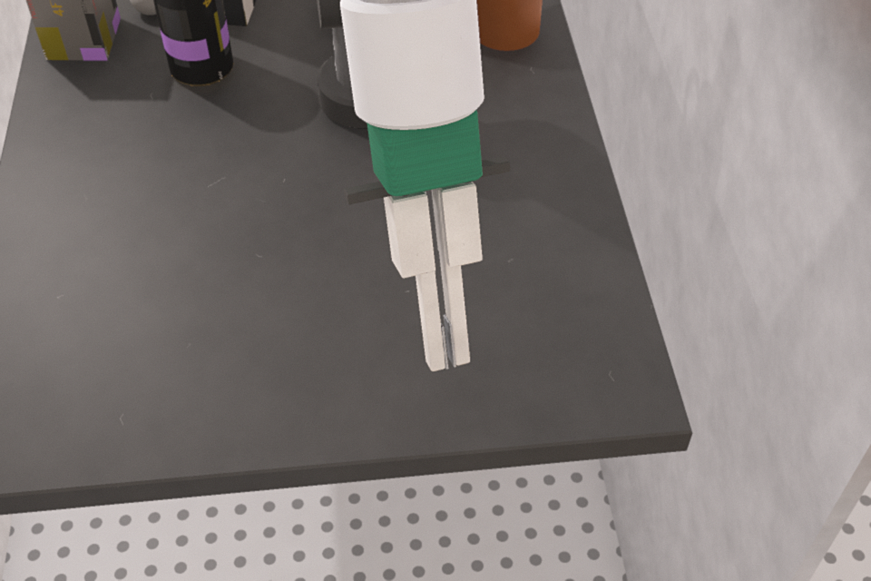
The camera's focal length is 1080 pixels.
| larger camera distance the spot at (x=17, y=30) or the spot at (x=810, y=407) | The spot at (x=17, y=30) |
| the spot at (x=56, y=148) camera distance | 105.2cm |
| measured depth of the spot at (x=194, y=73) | 109.4cm |
